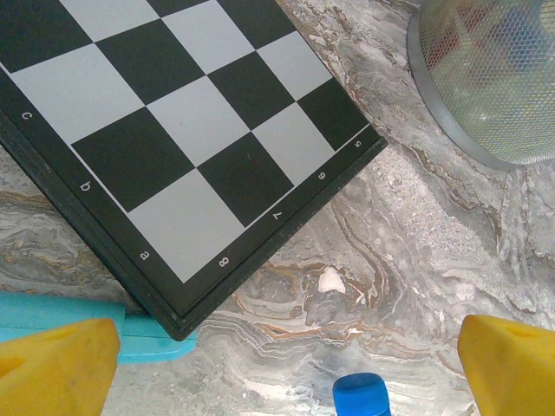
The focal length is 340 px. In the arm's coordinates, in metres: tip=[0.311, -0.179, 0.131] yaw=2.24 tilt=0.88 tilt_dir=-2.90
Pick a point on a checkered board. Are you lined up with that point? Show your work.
Checkered board: pixel (173, 130)
Going straight down, the gripper lands at: (197, 331)
Error right in the image ≈ -0.029 m
Error up in the image ≈ 0.097 m
Image right, in the arm's axes = (cos(yaw), sin(yaw)) = (cos(2.24), sin(2.24)) = (-0.620, 0.784)
Image up, in the arm's axes = (-sin(yaw), cos(yaw)) = (-0.784, -0.620)
Move = error right × image right + error up × image up = -0.029 × (-0.620, 0.784) + 0.097 × (-0.784, -0.620) = (-0.058, -0.083) m
New position = tip + move = (0.311, -0.179) + (-0.058, -0.083) = (0.253, -0.262) m
Distance to move = √((-0.058)² + (-0.083)²) = 0.101 m
Lined up (within 0.02 m)? 0.101 ≥ 0.02, so no
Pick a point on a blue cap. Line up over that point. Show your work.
Blue cap: pixel (362, 393)
Going straight down, the gripper lands at: (197, 331)
Error right in the image ≈ 0.083 m
Error up in the image ≈ -0.032 m
Image right, in the arm's axes = (cos(yaw), sin(yaw)) = (cos(2.24), sin(2.24)) = (-0.620, 0.784)
Image up, in the arm's axes = (-sin(yaw), cos(yaw)) = (-0.784, -0.620)
Move = error right × image right + error up × image up = 0.083 × (-0.620, 0.784) + (-0.032) × (-0.784, -0.620) = (-0.026, 0.085) m
New position = tip + move = (0.311, -0.179) + (-0.026, 0.085) = (0.285, -0.094) m
Distance to move = √((-0.026)² + 0.085²) = 0.089 m
Lined up before moving (within 0.02 m)? 0.089 ≥ 0.02, so no
